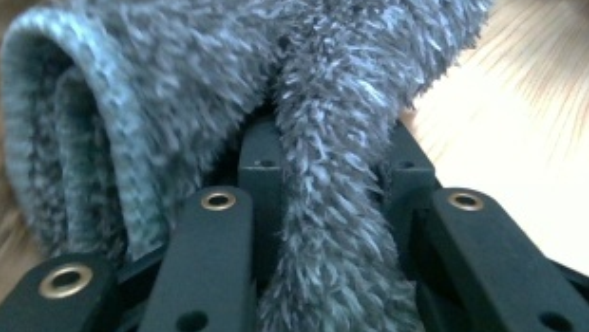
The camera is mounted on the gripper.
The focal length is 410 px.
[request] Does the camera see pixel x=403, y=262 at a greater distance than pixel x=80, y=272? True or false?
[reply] True.
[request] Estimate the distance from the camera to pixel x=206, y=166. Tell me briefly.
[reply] Approximately 3.6 in.
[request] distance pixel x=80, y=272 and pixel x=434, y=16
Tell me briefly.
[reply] 3.5 in or so.
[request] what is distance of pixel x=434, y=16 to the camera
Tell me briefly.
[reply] Roughly 3.8 in from the viewpoint.
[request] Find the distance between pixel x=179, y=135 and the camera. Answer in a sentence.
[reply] Pixel x=179, y=135 sits about 3.4 in away.
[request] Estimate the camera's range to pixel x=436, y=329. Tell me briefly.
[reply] 2.7 in.
